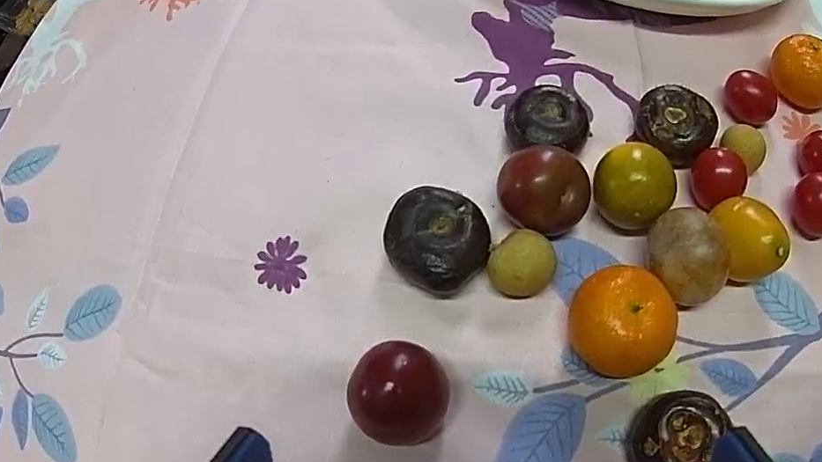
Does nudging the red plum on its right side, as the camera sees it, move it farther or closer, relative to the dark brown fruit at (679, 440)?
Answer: Farther
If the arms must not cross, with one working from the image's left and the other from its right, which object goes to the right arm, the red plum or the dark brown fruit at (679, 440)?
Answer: The dark brown fruit
